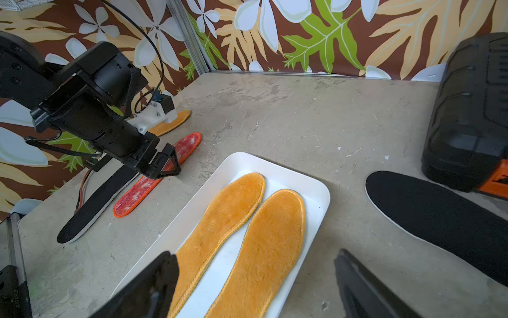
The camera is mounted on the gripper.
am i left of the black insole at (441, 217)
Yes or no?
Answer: Yes
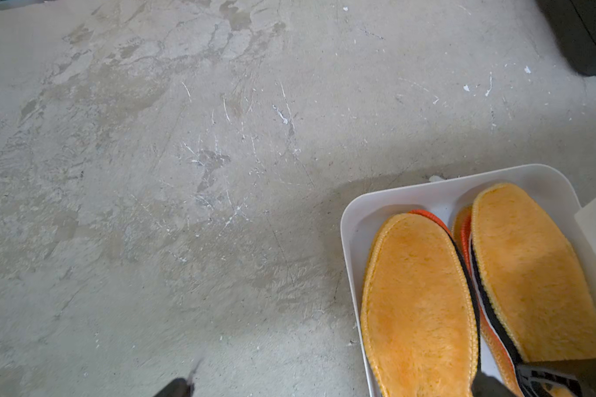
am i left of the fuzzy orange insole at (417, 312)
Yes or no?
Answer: Yes
